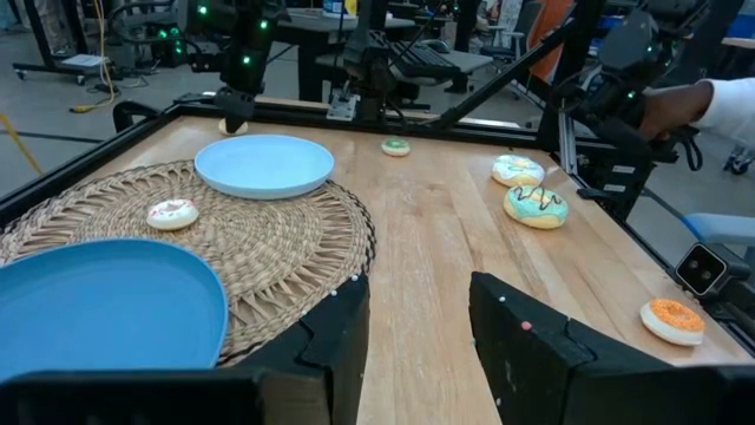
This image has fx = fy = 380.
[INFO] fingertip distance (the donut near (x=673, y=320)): 34.8 cm
